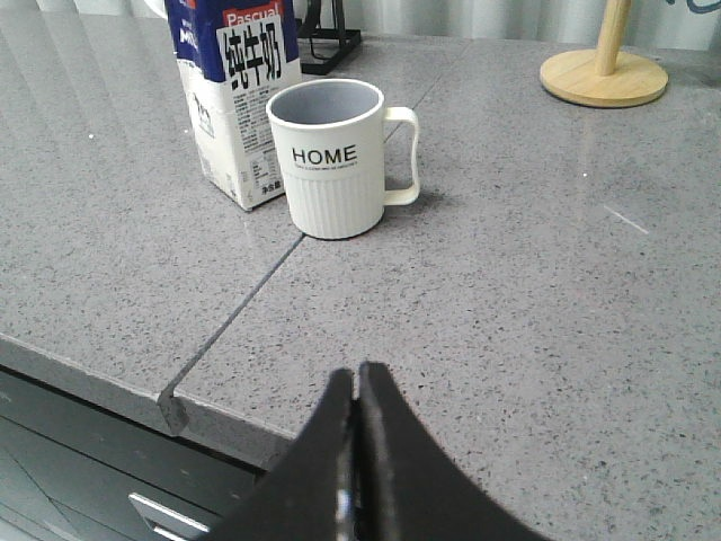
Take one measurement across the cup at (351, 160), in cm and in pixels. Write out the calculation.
Actual size ≈ 11.6 cm
Opposite edges: (332, 79), (368, 230)
Size in the image = √((368 - 332)² + (230 - 79)²) = 155 px
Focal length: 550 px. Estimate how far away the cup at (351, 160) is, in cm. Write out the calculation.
Distance = focal length × actual size / size in the image = 550 × 11.6 / 155 = 41.2 cm
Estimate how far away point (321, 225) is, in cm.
41.7
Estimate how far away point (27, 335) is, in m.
0.37
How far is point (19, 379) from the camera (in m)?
0.41
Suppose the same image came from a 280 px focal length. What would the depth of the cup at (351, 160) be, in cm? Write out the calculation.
Distance = focal length × actual size / size in the image = 280 × 11.6 / 155 = 21.0 cm
